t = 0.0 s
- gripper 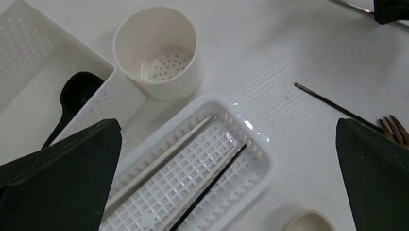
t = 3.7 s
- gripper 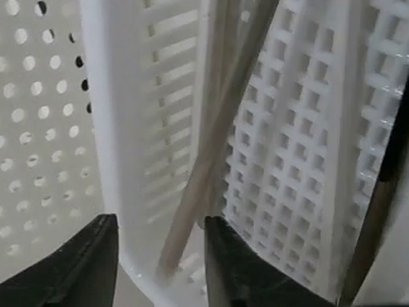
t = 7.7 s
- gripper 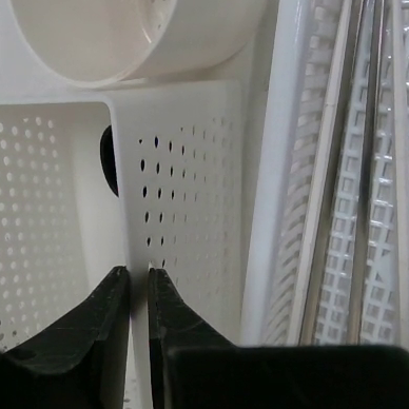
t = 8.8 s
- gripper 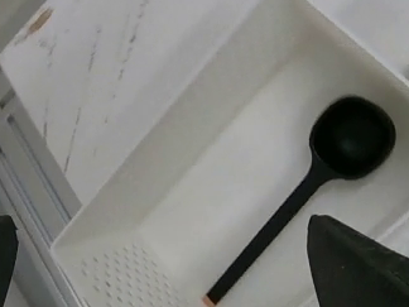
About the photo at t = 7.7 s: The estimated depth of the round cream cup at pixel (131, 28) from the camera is 19.8 cm.
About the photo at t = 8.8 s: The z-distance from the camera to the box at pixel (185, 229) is 36.1 cm.
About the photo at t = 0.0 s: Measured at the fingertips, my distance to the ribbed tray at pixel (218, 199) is 23.8 cm.
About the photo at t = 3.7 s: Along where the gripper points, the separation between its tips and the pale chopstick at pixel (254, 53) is 3.9 cm.
